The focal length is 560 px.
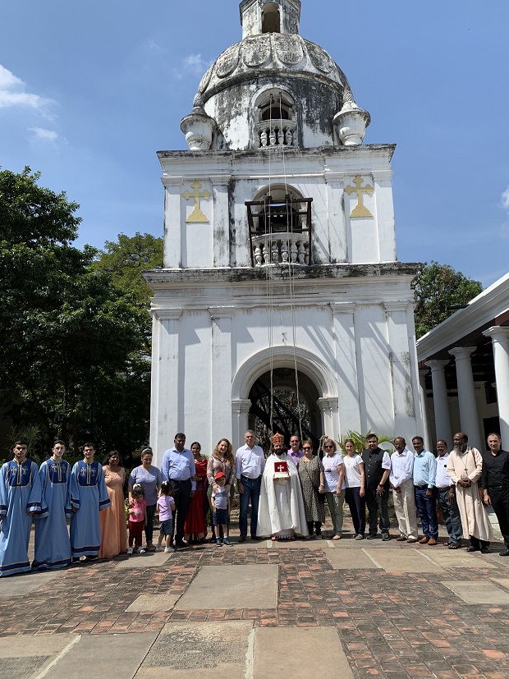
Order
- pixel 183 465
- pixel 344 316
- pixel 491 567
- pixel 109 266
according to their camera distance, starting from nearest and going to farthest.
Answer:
pixel 491 567, pixel 183 465, pixel 344 316, pixel 109 266

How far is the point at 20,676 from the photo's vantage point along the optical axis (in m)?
3.88

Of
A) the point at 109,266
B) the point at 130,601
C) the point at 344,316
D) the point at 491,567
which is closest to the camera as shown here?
the point at 130,601

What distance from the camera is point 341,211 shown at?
13.4m

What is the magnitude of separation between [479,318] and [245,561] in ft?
29.9

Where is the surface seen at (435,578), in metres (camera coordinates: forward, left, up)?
(6.35, -2.05, -2.70)

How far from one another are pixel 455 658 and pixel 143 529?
6416 mm

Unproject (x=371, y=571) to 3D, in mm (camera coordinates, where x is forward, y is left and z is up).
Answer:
(6688, -1393, -2764)

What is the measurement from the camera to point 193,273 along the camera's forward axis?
12.7 m

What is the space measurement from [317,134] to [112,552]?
11.2 metres

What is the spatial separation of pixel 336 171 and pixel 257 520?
850 cm

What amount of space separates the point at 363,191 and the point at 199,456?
773 cm

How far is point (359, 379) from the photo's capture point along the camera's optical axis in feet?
40.4

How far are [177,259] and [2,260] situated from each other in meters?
4.43

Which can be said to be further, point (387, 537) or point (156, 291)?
point (156, 291)

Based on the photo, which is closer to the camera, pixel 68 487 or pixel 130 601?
pixel 130 601

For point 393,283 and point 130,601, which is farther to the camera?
point 393,283

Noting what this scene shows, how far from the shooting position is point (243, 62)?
49.8 ft

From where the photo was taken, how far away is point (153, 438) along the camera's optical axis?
39.7 feet

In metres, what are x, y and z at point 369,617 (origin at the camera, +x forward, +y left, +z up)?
(4.91, -1.01, -2.43)

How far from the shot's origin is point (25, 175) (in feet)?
53.1

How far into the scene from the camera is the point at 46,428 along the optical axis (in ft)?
59.7

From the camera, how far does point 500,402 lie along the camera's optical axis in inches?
496
